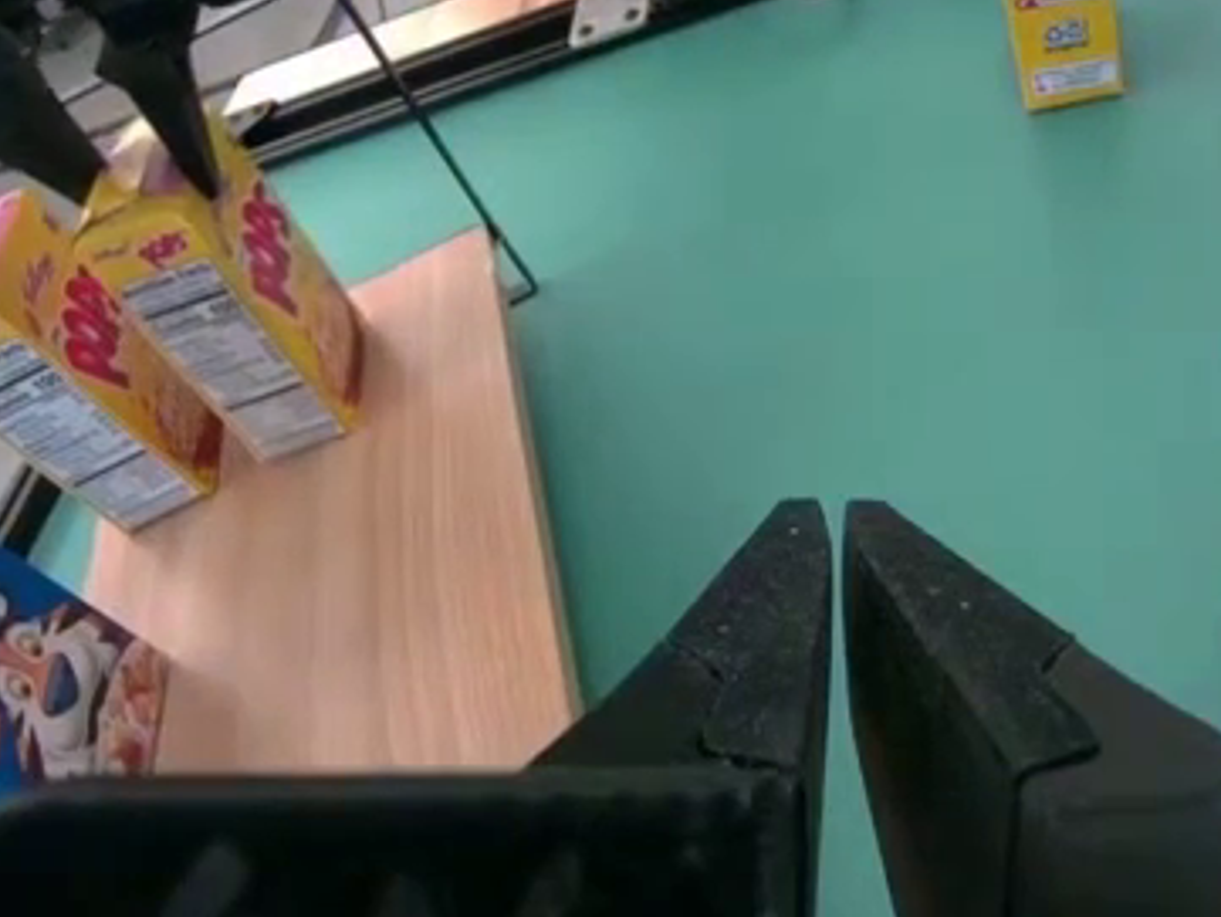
What would a ruler say the small yellow cardboard cereal box at (x=218, y=272) is, lengthwise?
1) 133 millimeters
2) 277 millimeters
Answer: 1
Edge to edge, how wide is the small yellow cardboard cereal box at (x=218, y=272)?
1) 216 millimeters
2) 125 millimeters
3) 73 millimeters
4) 42 millimeters
Answer: 3
